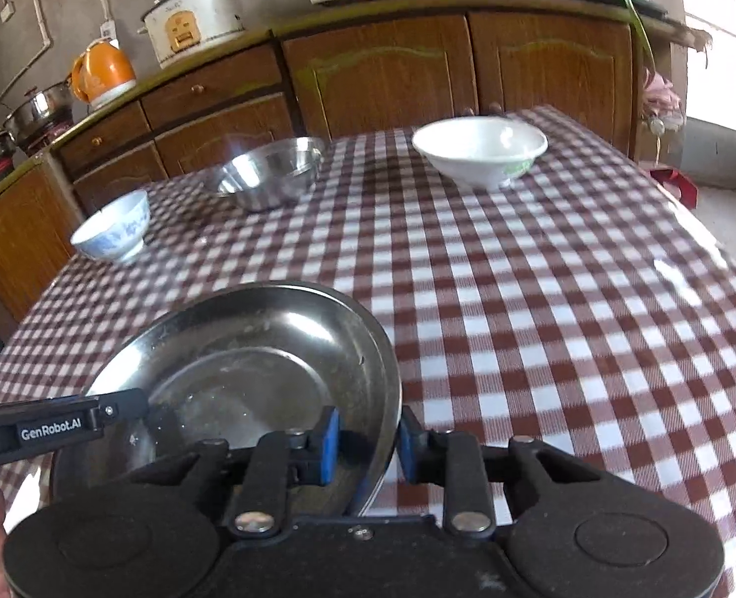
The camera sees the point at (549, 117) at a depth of 523 millimeters.
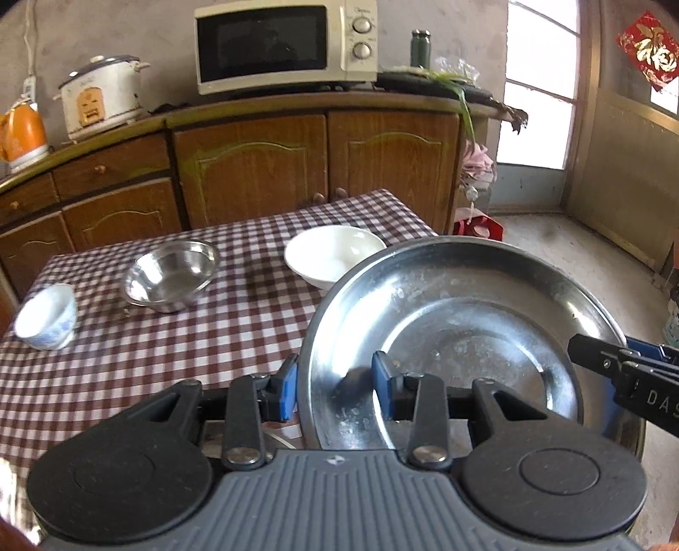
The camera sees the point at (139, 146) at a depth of 601 millimeters.
